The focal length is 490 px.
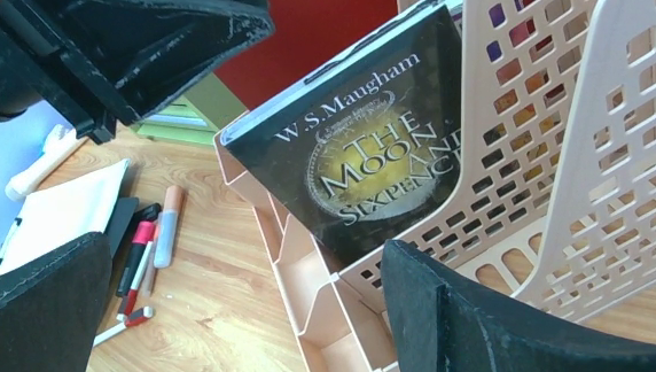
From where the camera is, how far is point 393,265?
0.14 meters

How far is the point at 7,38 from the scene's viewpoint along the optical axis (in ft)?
0.58

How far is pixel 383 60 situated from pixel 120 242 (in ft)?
1.72

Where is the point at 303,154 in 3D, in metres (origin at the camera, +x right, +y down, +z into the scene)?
(-0.018, -0.021, 0.333)

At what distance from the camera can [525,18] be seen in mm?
274

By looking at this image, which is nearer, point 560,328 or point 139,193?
point 560,328

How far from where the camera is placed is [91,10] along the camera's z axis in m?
0.19

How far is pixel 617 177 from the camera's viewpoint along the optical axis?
0.25 metres

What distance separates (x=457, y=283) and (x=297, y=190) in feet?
0.83

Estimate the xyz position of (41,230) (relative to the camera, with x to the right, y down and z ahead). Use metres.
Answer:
(-0.489, 0.076, 0.784)

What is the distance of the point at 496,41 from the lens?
28.5cm

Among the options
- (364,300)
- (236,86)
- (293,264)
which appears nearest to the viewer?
(236,86)

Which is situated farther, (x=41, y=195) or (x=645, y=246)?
(x=41, y=195)

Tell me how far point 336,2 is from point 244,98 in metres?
0.10

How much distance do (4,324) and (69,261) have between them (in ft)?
0.10

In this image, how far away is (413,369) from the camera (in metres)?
0.12

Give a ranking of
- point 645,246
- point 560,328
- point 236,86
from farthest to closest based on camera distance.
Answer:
point 236,86
point 645,246
point 560,328

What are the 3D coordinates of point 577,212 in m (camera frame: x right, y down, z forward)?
(0.123, 0.013, 0.263)

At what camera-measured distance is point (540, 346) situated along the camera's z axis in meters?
0.07

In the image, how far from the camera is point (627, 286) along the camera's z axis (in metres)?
0.35

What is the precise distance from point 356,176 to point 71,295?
0.845 feet

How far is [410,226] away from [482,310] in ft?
1.05

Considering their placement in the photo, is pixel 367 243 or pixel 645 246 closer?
pixel 645 246
